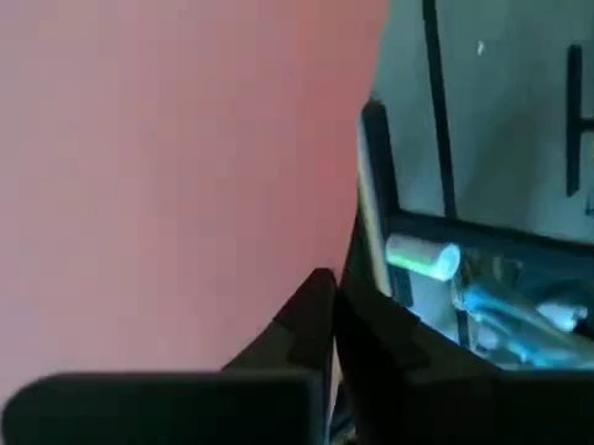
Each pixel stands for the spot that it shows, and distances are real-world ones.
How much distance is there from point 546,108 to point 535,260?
1.24 meters

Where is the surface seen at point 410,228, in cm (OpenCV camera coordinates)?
(35.7, 1.7, 127.3)

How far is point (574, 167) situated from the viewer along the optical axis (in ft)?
6.93

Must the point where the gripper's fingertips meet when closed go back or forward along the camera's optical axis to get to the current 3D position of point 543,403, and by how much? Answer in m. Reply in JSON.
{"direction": "back", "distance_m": 0.075}

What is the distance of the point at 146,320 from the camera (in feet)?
0.68

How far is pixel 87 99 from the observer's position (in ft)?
0.57

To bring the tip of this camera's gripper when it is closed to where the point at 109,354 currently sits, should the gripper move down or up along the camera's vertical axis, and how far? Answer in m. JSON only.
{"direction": "down", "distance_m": 0.047}

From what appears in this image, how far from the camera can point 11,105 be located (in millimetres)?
160

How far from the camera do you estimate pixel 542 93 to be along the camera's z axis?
183.9 centimetres

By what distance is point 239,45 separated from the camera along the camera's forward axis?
0.21 metres

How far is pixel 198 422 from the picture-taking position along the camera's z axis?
0.04 meters

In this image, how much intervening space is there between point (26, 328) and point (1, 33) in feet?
0.40

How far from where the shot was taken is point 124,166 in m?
0.19

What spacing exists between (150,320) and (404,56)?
1.33 m

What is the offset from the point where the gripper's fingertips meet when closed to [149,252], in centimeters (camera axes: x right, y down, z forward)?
(-8.4, -0.3, 9.2)

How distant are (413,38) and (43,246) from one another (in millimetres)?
1402

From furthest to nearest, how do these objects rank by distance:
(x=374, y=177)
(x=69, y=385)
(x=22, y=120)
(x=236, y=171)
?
(x=374, y=177)
(x=236, y=171)
(x=22, y=120)
(x=69, y=385)

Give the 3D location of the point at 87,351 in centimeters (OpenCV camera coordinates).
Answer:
(-10.2, 6.3, 19.3)

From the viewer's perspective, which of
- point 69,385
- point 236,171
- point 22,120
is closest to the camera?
point 69,385

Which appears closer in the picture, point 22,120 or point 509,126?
point 22,120

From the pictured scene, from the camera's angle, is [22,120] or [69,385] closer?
[69,385]

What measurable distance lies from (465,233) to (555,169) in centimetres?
127.3

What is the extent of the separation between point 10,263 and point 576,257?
42.07 inches

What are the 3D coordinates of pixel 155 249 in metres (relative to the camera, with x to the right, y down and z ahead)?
(-0.072, 0.013, 0.203)

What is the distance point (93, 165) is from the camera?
181 mm

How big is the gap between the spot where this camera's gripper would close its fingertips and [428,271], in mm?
1203

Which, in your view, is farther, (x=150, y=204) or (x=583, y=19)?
(x=583, y=19)
